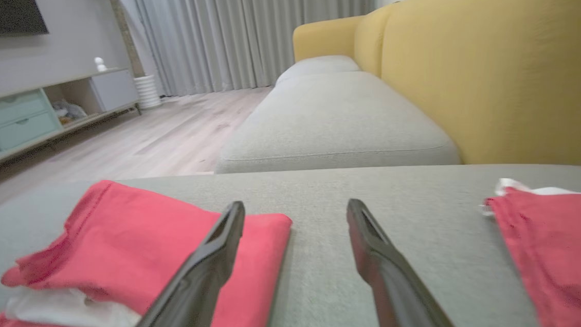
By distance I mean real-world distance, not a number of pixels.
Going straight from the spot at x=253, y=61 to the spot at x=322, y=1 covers 110.3 centimeters.
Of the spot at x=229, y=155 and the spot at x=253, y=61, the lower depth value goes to the spot at x=229, y=155.
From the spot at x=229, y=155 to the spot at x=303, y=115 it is 22.9 centimeters.
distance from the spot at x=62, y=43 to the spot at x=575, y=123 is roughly 337.2 centimeters
